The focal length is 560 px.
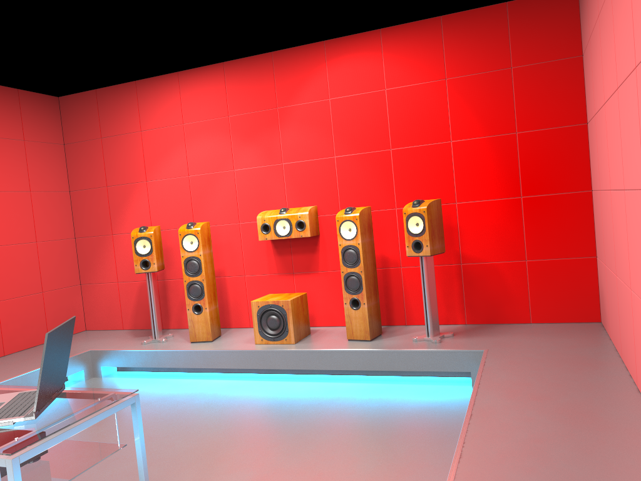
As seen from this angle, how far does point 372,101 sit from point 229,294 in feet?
7.33

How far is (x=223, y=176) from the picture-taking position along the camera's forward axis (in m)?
5.24

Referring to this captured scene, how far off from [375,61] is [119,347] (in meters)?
3.35

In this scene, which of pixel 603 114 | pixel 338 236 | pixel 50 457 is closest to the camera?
pixel 50 457

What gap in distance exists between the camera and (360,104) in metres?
4.72

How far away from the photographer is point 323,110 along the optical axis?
15.9ft

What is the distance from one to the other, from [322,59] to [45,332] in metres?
3.75

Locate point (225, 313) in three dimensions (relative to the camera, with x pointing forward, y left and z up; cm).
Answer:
(536, 92, -70)

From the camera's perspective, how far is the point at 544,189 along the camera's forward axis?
4.27 metres

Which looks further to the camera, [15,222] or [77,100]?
[77,100]

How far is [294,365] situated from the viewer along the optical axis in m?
4.26

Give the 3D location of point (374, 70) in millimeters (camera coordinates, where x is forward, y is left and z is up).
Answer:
(4657, -454, 1426)

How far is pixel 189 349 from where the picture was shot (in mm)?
4597

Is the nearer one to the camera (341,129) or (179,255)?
(341,129)

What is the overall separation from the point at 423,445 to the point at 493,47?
119 inches

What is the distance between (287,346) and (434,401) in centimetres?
130

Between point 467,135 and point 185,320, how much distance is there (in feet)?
10.5

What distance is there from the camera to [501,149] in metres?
4.36

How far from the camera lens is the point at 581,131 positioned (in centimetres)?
414

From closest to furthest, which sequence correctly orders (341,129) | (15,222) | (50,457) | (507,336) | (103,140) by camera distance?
(50,457) → (507,336) → (341,129) → (15,222) → (103,140)

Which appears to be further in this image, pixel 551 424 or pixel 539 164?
pixel 539 164

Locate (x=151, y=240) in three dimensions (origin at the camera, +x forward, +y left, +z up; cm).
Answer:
(496, 151, 0)

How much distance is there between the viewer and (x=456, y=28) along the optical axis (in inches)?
173
